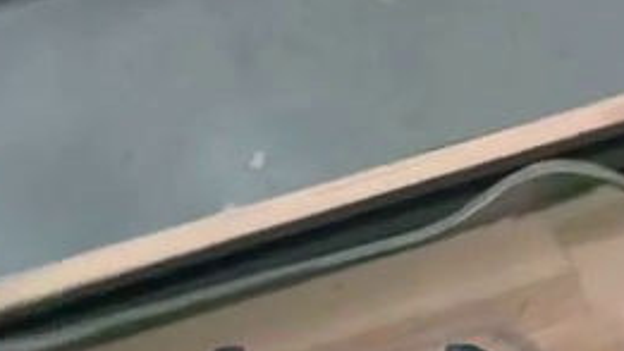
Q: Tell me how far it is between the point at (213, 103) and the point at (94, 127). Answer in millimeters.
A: Somewhere around 219 mm.
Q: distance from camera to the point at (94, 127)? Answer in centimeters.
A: It's about 138.6 cm away.
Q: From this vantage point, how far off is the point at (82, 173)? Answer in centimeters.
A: I'd say 133.8 cm.
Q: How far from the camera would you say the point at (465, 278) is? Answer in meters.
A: Roughly 0.333 m.
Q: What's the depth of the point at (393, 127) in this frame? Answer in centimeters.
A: Around 138.6 cm.
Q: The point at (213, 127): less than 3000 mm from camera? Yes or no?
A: yes
